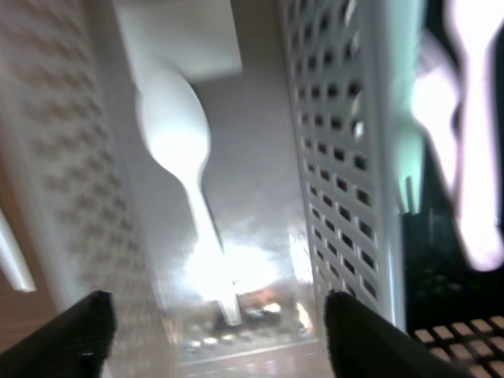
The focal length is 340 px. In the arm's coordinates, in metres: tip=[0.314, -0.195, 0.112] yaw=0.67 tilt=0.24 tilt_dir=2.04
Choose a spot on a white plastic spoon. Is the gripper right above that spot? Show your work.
White plastic spoon: at (172, 117)
Where the gripper would land: (205, 202)
Gap right in the image ≈ -0.019 m
Gap up in the image ≈ 0.052 m
Image right, in the arm's axes = (cos(yaw), sin(yaw)) = (cos(0.67), sin(0.67)) = (0.784, 0.621)
Image up, in the arm's axes = (-sin(yaw), cos(yaw)) = (-0.621, 0.784)
Move = gap right · image right + gap up · image up = -0.019 · (0.784, 0.621) + 0.052 · (-0.621, 0.784) = (-0.047, 0.029) m
Goal = tip + move = (0.314, -0.195) + (-0.047, 0.029) = (0.267, -0.166) m
Distance to move = √((-0.047)² + 0.029²) = 0.055 m
Lined up (within 0.02 m)? 0.055 ≥ 0.02, so no
